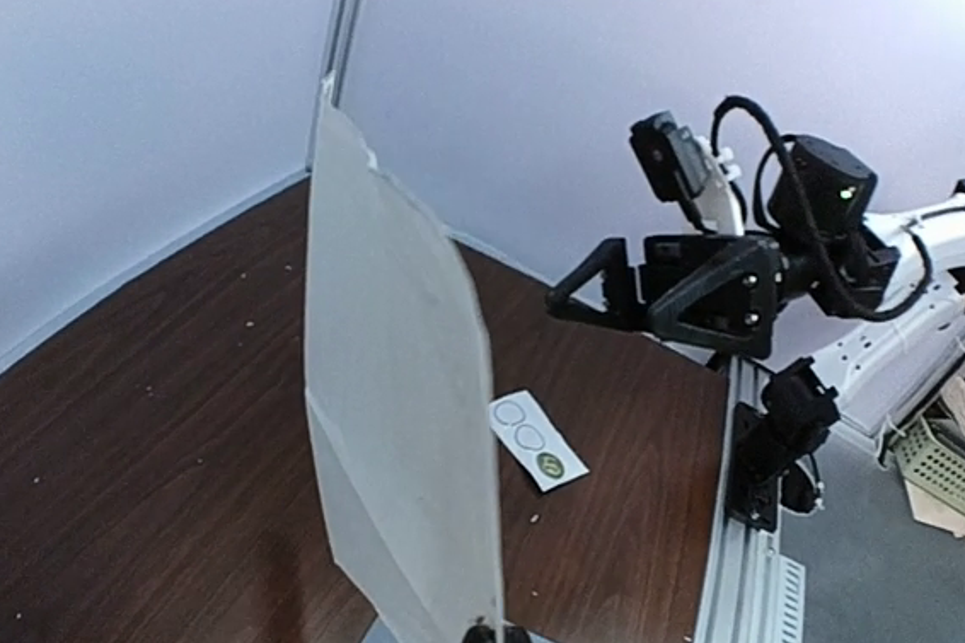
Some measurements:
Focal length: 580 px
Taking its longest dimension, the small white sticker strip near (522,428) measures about 0.11 meters.
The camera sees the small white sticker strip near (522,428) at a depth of 0.59 meters.
